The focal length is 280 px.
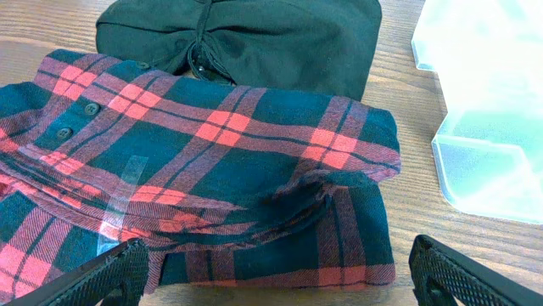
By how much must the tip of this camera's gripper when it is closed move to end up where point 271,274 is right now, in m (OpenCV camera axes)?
(0.000, 0.040, 0.074)

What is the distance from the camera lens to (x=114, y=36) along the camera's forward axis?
0.853ft

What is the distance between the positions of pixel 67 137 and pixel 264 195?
0.509 feet

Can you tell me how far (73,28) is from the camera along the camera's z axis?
1.101 ft

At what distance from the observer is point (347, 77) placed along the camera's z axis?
0.249m

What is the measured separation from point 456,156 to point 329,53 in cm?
14.5

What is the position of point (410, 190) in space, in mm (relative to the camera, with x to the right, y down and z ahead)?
(111, 30, 222)

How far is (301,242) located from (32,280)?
0.510 ft

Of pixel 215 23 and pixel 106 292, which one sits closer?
pixel 106 292

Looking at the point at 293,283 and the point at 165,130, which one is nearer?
the point at 293,283

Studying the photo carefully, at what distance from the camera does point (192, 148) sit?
0.195m

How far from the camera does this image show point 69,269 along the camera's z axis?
155 mm

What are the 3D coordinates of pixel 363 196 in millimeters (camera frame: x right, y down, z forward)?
(61, 29, 186)

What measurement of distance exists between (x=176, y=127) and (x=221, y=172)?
0.183 ft

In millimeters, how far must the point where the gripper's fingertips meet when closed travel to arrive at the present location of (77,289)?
55

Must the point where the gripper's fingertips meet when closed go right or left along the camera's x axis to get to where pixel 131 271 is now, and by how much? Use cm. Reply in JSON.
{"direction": "left", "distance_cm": 4.3}

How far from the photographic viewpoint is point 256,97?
0.221 m

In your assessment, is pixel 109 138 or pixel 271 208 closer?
pixel 271 208

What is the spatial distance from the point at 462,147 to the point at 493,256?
94 mm

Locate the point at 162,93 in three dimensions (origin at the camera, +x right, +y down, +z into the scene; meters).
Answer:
(-0.093, -0.050, 0.230)

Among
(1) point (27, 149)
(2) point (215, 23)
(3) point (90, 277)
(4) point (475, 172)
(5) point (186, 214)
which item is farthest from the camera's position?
(2) point (215, 23)

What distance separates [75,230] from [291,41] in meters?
0.225

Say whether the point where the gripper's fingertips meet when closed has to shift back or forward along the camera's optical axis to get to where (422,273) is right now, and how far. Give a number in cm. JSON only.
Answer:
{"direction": "back", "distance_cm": 1.9}

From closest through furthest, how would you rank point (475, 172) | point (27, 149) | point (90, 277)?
point (90, 277) < point (27, 149) < point (475, 172)

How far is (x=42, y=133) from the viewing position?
0.205m

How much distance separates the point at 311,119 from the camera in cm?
20.2

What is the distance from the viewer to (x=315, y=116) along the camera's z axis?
0.203m
